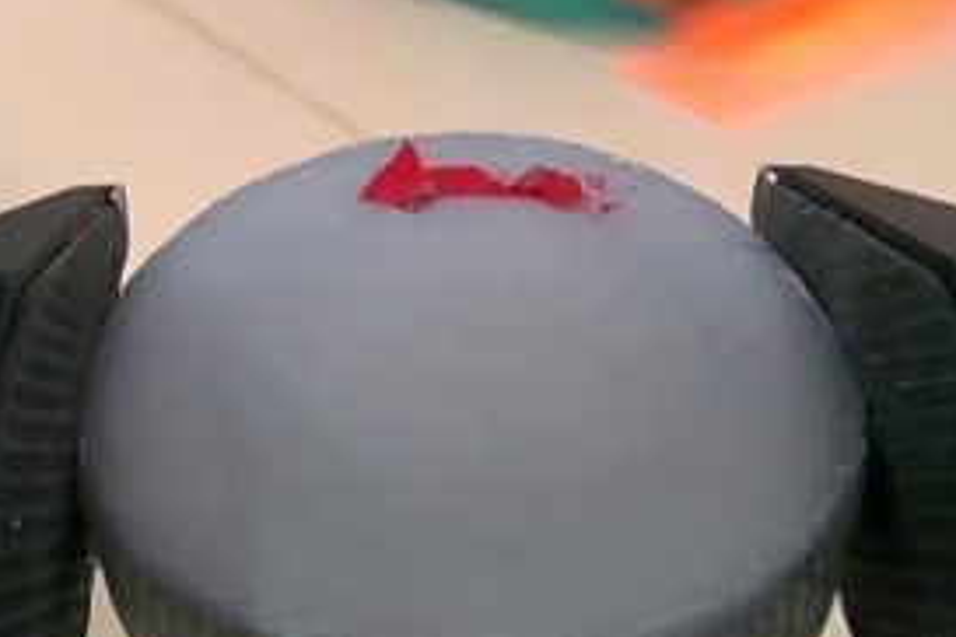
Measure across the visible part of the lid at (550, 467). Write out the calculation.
Actual span ≈ 4.4 cm
Edges: (82, 467), (859, 467)
Apparent span = 859 - 82 = 777 px
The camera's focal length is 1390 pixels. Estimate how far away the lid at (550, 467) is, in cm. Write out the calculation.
Depth = focal length × actual span / apparent span = 1390 × 4.4 / 777 = 7.9 cm
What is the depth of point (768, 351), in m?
0.081
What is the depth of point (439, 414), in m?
0.077
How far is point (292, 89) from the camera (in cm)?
55.2
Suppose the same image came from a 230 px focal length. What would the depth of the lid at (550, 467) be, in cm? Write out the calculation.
Depth = focal length × actual span / apparent span = 230 × 4.4 / 777 = 1.3 cm
